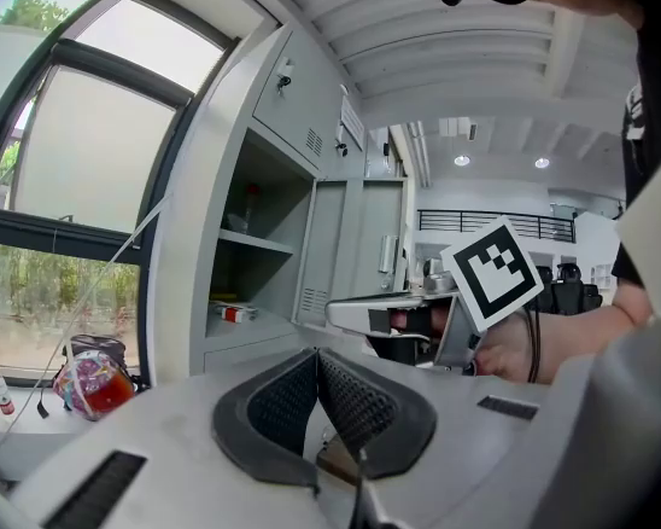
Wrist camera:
**Question:** What's the depth of the spot at pixel (448, 172) in this frame? Use cm.
**Answer:** 550.3 centimetres

**Question:** Can you tell how far the spot at pixel (458, 211) is from the camera? Use cm.
**Answer:** 564.3 centimetres

**Question:** Compare the depth of the spot at pixel (308, 250) and the spot at pixel (428, 274); which is closer to the camera?
**Answer:** the spot at pixel (428, 274)

**Question:** Tell me how far into the scene the spot at pixel (217, 231) sits, measured from the camera. Use cm.
**Answer:** 27.6 centimetres

**Question:** Estimate depth: the spot at pixel (439, 179). Use cm.
**Answer:** 587.2 centimetres

